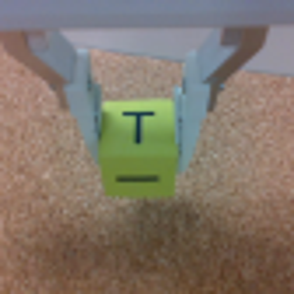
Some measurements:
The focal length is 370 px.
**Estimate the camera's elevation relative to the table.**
Approximately 19.2 cm

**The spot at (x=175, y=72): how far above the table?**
Approximately 0.0 cm

